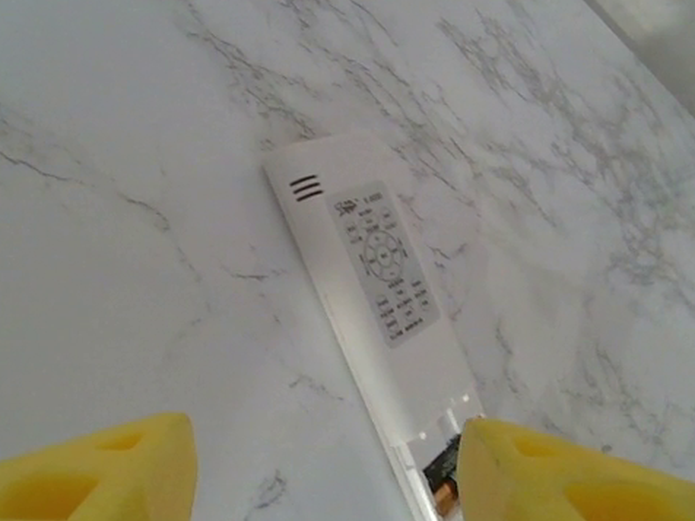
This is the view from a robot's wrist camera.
[request] In this picture, how far from the camera is pixel (594, 342)?
[reply] Somewhere near 35.4 cm.
[request] Any idea how far pixel (686, 47) is from pixel (105, 514)?
[reply] That's roughly 71.0 cm.
[request] the camera and pixel (686, 47) more than 100 cm apart?
[reply] No
[request] Does the camera see pixel (492, 210) from a shorter distance than pixel (676, 248)?
[reply] Yes
[request] From the camera's point of view, is pixel (336, 155) or pixel (105, 514) farther away?
[reply] Pixel (336, 155) is farther.
[request] What is the distance between the camera and pixel (387, 98)?
[reply] It's about 28.2 cm away.
[request] how far away is pixel (387, 98) from pixel (594, 342)
[reply] Looks like 19.8 cm.
